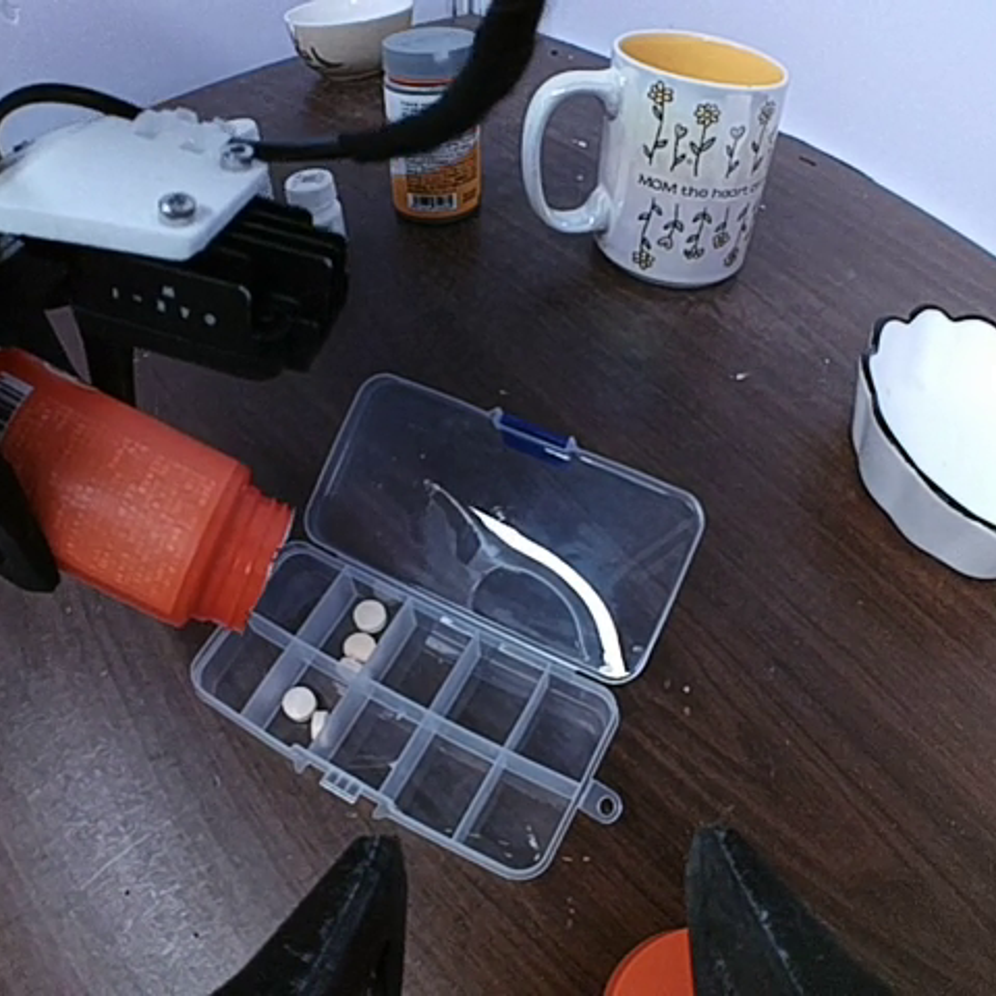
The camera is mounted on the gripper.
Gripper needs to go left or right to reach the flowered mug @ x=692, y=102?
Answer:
right
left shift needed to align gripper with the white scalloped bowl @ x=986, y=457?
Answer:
no
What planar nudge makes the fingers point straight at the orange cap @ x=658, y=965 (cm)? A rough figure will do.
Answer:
3 to the right, then 11 down
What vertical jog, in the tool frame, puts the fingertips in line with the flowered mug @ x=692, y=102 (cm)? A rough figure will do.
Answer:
13 up
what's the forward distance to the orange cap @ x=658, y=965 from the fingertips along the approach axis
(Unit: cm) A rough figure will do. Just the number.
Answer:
4
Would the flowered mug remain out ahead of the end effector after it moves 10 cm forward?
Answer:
yes
